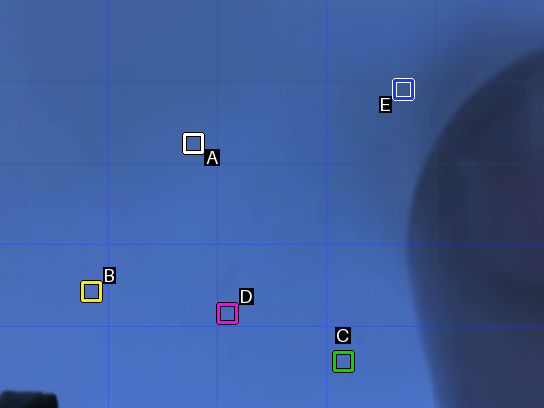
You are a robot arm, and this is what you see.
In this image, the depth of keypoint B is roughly 16.9 cm.
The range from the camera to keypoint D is 17.2 cm.
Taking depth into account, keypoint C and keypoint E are 5.0 cm apart.
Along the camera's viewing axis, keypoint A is 16.0 cm out.
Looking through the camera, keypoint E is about 15.9 cm away.
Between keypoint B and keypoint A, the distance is 3.0 cm.
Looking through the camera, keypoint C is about 17.7 cm away.
